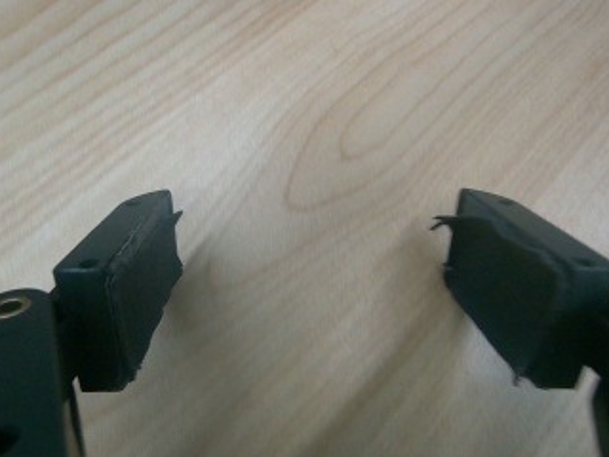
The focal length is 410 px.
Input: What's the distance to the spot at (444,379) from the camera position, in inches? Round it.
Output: Its depth is about 4 in.
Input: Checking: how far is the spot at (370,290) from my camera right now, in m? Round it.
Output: Estimated at 0.11 m.
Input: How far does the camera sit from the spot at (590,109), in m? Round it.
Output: 0.13 m from the camera.
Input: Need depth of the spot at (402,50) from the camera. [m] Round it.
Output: It's 0.14 m away.
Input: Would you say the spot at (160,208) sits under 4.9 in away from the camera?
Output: Yes.
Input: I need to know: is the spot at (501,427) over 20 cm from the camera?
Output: No.
